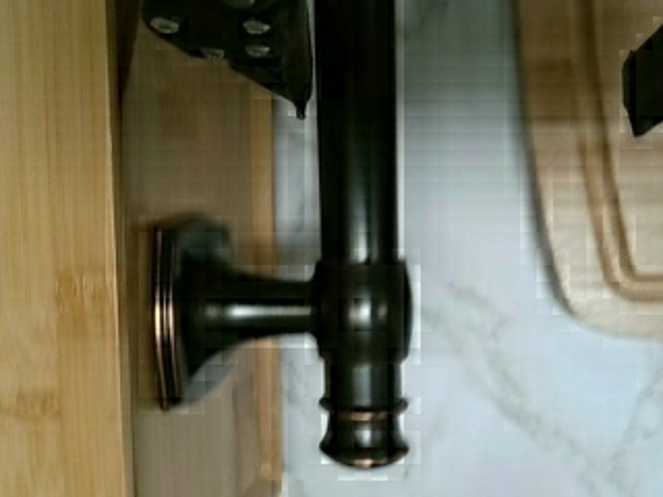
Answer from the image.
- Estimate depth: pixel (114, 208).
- 0.134 metres
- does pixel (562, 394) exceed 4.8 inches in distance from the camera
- Yes
